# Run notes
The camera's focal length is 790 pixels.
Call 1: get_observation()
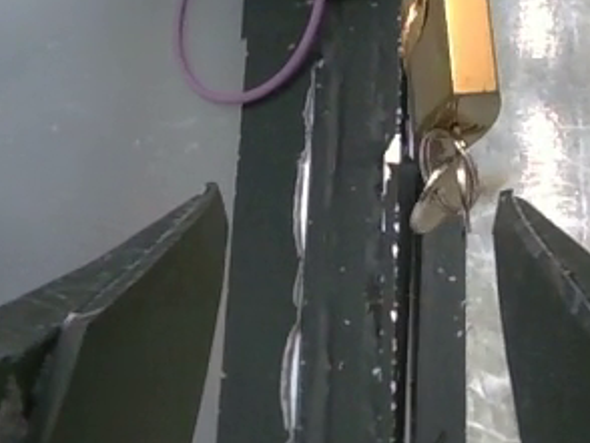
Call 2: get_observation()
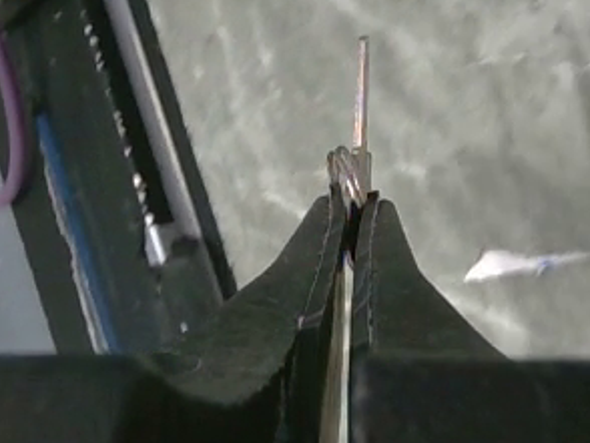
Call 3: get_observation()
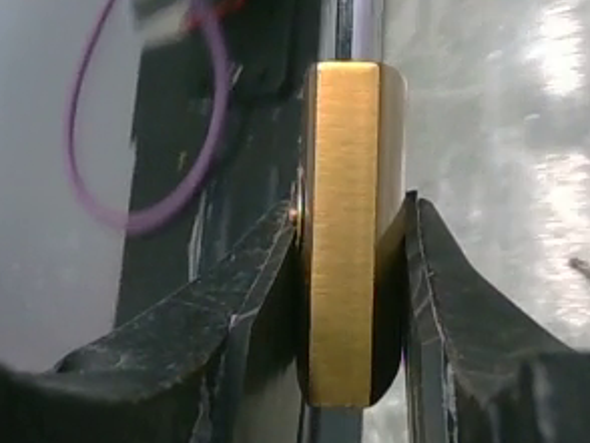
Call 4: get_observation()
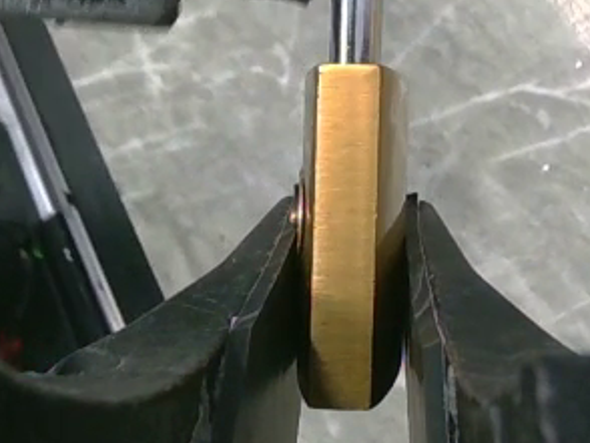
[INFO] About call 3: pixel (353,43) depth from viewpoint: 10.4 centimeters.
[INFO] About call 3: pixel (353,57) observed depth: 10.4 centimeters.
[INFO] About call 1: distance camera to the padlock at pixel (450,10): 14.4 centimeters.
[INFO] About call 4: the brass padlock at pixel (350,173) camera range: 10.2 centimeters.
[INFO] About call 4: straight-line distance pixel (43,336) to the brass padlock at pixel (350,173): 39.2 centimeters.
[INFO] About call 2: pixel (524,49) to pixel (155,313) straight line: 20.7 centimeters.
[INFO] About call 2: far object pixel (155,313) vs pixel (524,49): Pixel (155,313).
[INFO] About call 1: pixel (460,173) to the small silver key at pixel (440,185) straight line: 0.5 centimeters.
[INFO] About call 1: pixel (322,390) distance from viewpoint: 46.9 centimeters.
